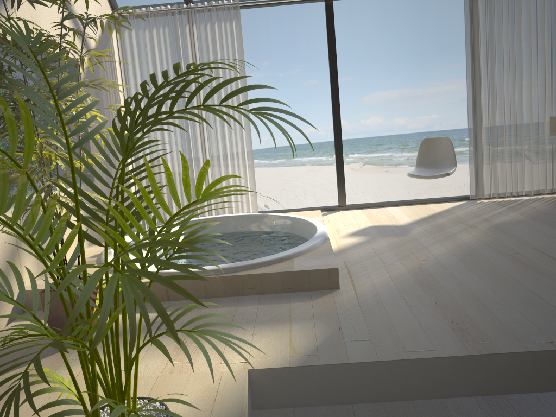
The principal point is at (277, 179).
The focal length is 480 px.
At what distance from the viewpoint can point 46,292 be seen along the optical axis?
3.98 feet

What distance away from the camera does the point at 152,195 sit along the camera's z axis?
4.79 m

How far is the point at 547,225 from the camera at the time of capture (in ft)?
11.9

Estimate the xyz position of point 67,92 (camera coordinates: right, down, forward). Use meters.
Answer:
(-0.54, -0.22, 1.23)

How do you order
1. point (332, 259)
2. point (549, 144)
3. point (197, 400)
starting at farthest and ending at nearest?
point (549, 144) → point (332, 259) → point (197, 400)

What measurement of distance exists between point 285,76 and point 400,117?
371 cm

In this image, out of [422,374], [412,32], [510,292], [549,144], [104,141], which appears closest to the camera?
[104,141]

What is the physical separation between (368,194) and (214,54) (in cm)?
1120

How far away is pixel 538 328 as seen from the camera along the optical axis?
2.05 metres

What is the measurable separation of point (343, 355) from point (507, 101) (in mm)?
3543

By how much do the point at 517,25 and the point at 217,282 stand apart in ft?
12.2

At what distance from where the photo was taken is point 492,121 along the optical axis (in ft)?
15.1

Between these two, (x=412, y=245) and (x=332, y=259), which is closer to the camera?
(x=332, y=259)

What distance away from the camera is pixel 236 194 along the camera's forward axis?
3.43 feet

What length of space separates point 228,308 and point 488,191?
10.4 feet

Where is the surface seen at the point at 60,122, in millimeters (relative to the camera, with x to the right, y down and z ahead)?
(-534, -140, 1179)

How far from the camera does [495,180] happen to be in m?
4.67

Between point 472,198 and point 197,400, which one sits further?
point 472,198

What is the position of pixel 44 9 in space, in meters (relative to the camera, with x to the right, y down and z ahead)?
(-1.60, -1.17, 3.29)

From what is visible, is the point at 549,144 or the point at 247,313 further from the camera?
the point at 549,144

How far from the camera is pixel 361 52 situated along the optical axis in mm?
14544

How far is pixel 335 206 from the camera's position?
16.0ft

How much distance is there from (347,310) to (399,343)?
0.42m
